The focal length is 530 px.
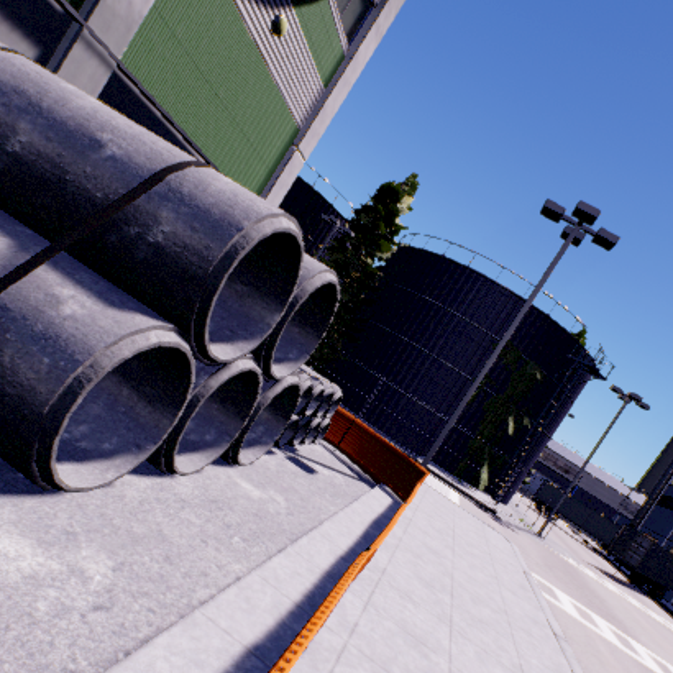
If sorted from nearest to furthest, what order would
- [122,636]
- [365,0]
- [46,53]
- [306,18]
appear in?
[122,636], [46,53], [306,18], [365,0]

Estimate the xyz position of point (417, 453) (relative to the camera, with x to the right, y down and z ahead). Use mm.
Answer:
(5397, 7843, 33442)

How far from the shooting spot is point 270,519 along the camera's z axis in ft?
25.3

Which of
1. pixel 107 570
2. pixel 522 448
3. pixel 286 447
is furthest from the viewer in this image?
pixel 522 448

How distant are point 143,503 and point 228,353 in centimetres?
209

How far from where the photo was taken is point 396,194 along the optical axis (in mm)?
39018

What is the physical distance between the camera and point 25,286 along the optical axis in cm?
517

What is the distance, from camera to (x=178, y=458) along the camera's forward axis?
7774 mm

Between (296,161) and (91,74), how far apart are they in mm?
8276

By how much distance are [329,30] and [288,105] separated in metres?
2.39

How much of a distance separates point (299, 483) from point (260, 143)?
1057 centimetres

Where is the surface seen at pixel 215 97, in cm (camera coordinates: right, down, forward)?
(-291, -575, 1409)

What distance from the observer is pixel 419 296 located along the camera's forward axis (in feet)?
119

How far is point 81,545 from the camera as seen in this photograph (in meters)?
4.58

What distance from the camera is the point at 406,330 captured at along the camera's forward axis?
3567 cm

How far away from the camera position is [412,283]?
37.0 meters

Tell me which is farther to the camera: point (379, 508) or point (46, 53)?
point (379, 508)

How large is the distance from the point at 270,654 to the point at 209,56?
511 inches

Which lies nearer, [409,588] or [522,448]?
[409,588]

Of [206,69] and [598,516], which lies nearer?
[206,69]

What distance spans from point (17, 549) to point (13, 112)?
4.96 m

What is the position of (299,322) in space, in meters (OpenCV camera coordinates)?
(-0.63, -0.18, 9.60)

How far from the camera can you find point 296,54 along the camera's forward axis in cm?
1594
